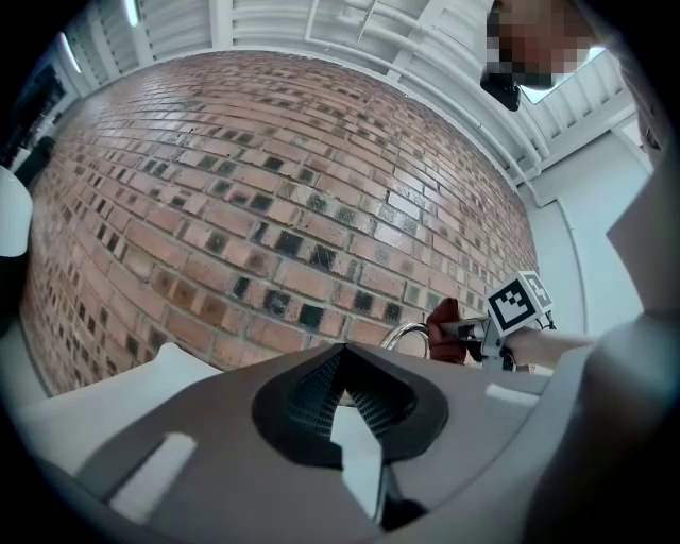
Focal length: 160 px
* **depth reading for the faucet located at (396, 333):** 25.5 centimeters
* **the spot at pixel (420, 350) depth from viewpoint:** 36.0 centimeters
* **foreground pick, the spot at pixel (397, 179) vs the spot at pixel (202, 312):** the spot at pixel (202, 312)
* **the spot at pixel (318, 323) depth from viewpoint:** 30.9 centimeters
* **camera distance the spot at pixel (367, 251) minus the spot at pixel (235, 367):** 12.2 centimeters
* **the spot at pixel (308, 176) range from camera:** 36.6 centimeters
